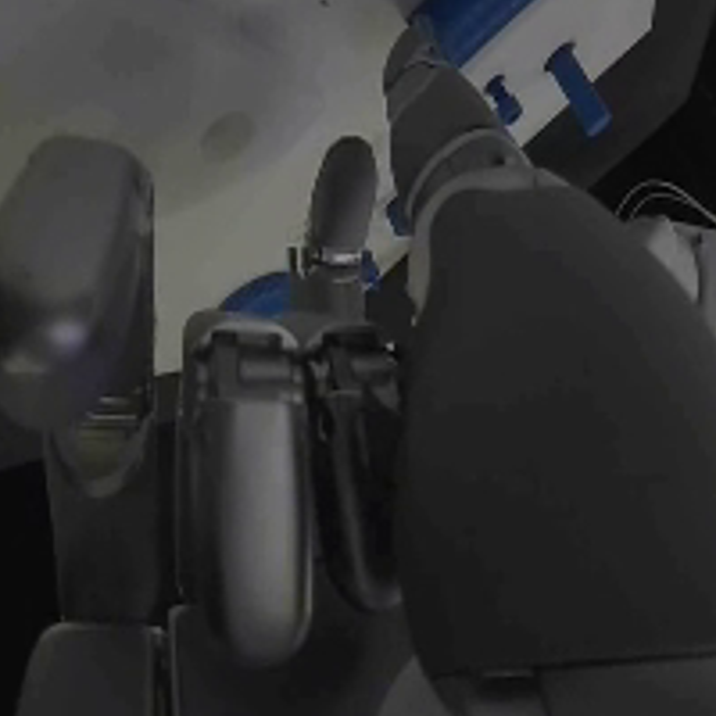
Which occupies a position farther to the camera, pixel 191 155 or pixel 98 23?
pixel 191 155

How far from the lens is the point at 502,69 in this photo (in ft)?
0.718

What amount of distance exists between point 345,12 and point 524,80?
140 millimetres

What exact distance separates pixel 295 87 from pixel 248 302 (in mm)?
136

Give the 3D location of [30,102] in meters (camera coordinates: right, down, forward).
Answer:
(-0.084, -0.047, 0.099)

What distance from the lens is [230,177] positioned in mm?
173

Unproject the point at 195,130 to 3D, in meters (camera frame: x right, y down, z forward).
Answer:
(-0.053, -0.056, 0.142)

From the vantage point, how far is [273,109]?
157 millimetres

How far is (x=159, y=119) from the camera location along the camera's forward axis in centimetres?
13.0

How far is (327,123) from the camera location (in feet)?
0.638

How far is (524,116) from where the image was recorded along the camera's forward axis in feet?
0.945

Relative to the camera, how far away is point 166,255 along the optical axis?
0.678 feet

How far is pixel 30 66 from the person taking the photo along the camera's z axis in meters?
0.092

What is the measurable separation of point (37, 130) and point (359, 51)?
11.5 centimetres

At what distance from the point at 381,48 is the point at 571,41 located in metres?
0.134

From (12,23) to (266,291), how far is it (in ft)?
0.679

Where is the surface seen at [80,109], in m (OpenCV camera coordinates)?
(-0.075, -0.050, 0.111)

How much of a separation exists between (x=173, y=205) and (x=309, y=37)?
0.223ft

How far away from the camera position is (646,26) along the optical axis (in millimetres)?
271
